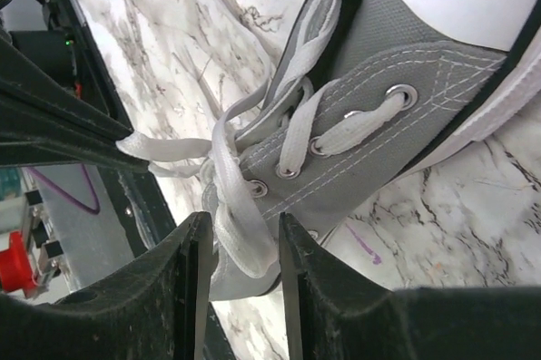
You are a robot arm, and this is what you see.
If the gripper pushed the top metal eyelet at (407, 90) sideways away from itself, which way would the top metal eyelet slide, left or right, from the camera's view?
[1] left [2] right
2
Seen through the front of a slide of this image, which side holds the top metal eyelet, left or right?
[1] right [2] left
1
